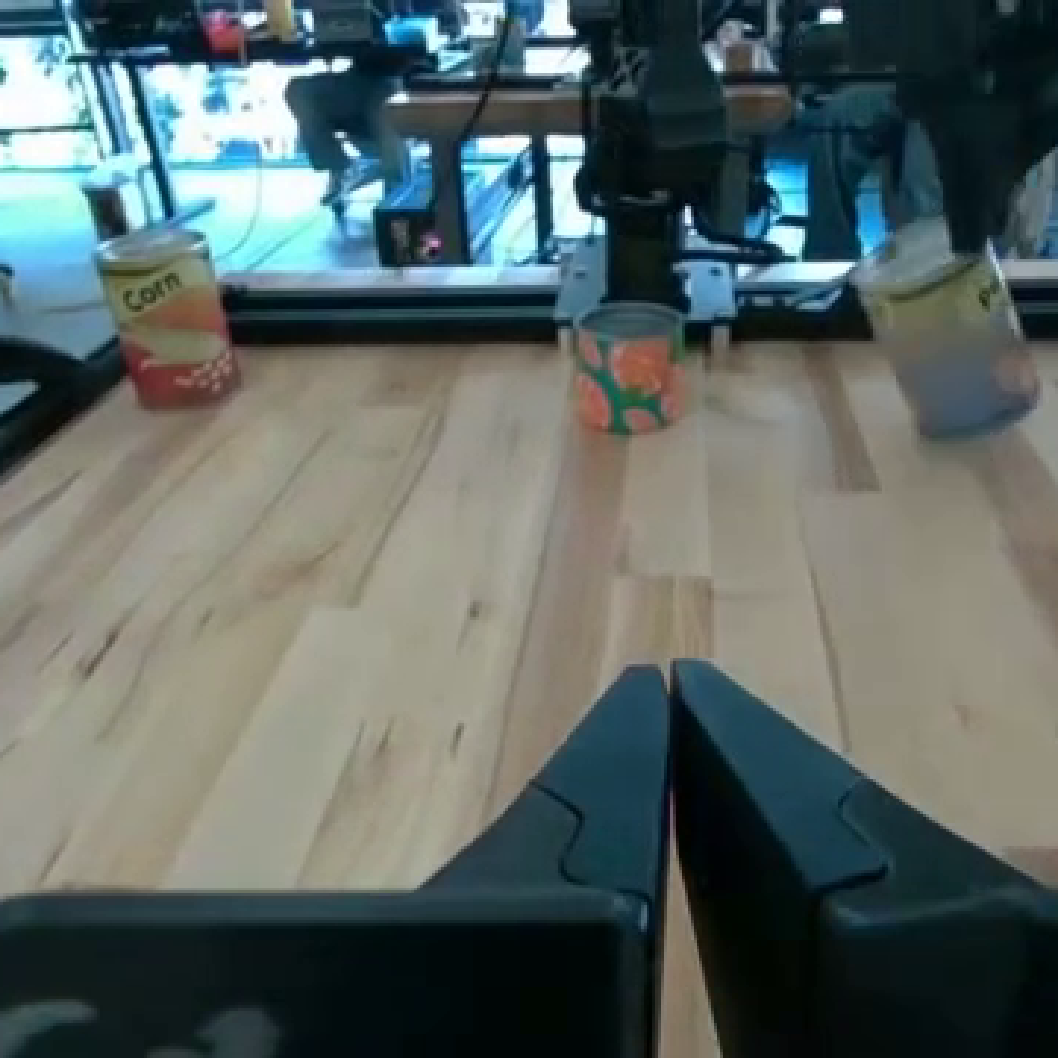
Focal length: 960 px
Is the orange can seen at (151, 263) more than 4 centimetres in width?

Yes.

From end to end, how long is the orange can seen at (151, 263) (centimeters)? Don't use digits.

Eleven centimetres.

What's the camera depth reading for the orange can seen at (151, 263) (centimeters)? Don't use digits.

Fifty-six centimetres.

